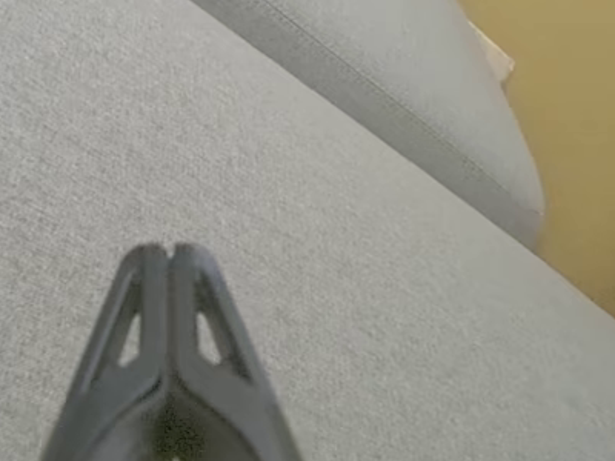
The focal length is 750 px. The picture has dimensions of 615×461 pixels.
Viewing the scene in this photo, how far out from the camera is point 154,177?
26.9cm

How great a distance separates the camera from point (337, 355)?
0.942ft

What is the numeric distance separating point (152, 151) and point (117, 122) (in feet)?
0.057

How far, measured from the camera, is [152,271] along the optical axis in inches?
3.64

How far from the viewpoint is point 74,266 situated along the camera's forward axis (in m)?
0.215

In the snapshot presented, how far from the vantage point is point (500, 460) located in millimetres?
330

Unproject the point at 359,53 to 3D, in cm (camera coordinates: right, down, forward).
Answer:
(4.5, -16.3, 70.5)

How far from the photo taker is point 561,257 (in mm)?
908

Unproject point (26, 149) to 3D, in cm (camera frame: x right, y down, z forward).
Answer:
(-8.9, -2.6, 22.8)

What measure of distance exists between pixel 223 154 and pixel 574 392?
0.806 feet

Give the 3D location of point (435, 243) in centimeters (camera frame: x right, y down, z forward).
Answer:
(6.8, 0.7, 42.9)

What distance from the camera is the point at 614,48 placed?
1.014 metres

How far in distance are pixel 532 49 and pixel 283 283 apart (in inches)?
36.72

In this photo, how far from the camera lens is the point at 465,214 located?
1.722ft

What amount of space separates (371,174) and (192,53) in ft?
0.412

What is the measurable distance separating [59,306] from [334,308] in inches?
5.08

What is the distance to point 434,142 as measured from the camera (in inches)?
29.92
